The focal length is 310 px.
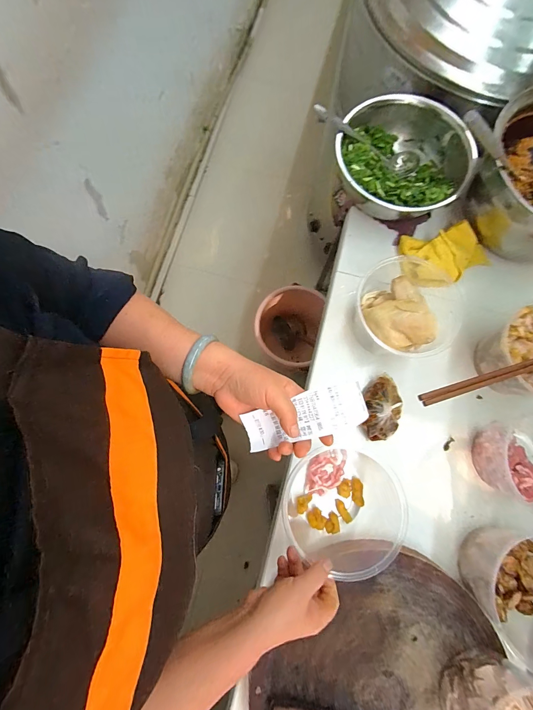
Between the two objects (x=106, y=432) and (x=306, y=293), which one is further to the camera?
(x=306, y=293)

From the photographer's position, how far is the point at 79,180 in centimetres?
82.6

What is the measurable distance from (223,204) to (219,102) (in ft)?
1.885

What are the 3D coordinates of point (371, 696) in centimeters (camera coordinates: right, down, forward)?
(14.7, 47.8, 42.7)

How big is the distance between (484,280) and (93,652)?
812 mm

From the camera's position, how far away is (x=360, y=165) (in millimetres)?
591

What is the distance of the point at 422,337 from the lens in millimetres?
478

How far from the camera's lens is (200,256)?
1546 millimetres

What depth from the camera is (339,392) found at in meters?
0.342

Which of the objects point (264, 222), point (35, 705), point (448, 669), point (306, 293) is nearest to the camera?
point (35, 705)

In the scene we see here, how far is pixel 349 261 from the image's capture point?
0.632 m

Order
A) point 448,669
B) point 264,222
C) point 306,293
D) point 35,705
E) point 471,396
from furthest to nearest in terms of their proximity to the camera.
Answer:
point 264,222
point 306,293
point 471,396
point 448,669
point 35,705

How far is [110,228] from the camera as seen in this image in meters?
1.030

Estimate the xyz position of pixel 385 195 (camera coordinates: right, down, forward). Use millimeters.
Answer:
(221, -296, 564)

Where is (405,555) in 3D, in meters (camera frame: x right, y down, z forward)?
(0.211, 0.305, 0.464)

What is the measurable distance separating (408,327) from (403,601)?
40.8cm

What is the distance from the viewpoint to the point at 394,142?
2.174 feet

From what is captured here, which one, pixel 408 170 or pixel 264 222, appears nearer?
pixel 408 170

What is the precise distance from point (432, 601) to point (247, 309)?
4.100ft

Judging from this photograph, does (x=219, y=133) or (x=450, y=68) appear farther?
(x=219, y=133)

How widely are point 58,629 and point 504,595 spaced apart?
0.630 metres

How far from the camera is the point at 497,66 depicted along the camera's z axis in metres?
0.657

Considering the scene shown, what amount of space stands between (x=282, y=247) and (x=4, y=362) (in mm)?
1449
